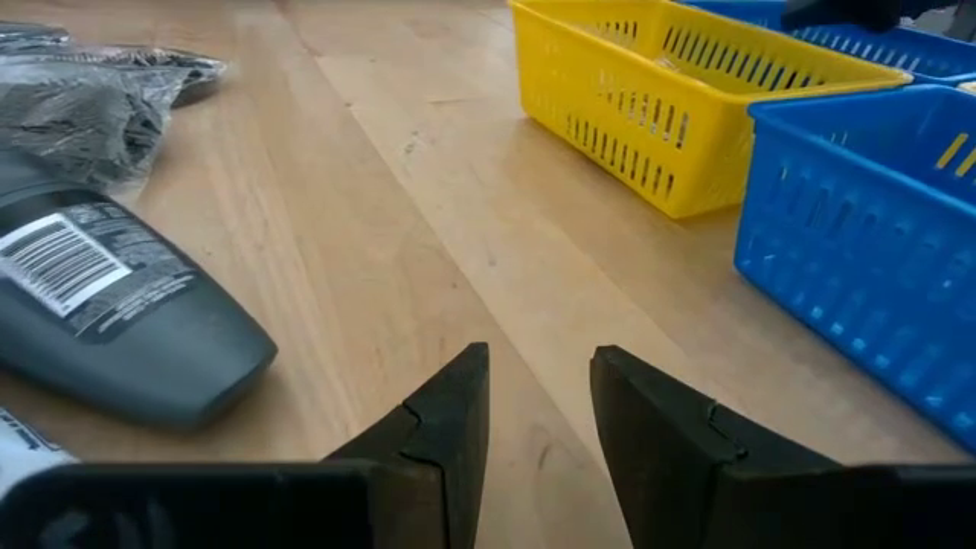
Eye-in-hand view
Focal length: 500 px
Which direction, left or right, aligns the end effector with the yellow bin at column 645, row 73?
right
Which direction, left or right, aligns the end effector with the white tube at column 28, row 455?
left
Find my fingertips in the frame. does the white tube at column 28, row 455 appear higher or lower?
lower
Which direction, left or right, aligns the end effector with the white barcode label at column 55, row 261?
left
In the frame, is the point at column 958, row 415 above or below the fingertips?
below
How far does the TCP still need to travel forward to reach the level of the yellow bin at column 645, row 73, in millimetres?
102 mm
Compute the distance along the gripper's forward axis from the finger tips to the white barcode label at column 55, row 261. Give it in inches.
0.3 in
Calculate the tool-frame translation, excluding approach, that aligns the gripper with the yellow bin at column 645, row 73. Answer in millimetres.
right 47 mm, up 62 mm
